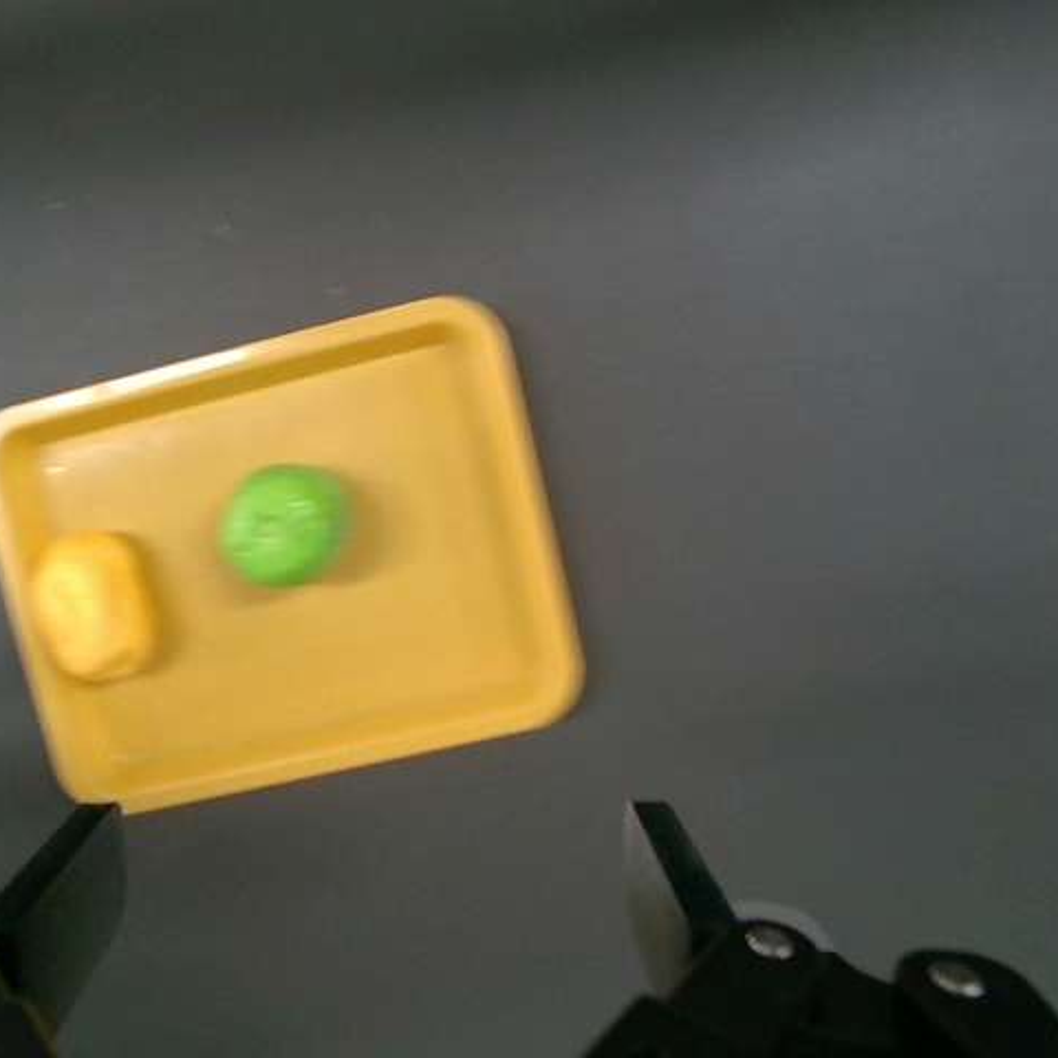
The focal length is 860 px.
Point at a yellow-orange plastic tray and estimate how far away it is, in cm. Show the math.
Position in the image: (433, 640)
Edge pixels: (14, 626), (543, 498)
Size in the image = sqrt((543 - 14)^2 + (626 - 498)^2) = 544 px
Real size ≈ 33.0 cm
Distance = focal length * real size / size in the image = 860 * 33.0 / 544 = 52.2 cm
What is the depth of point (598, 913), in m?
0.554
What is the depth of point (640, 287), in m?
0.513
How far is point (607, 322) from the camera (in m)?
0.516
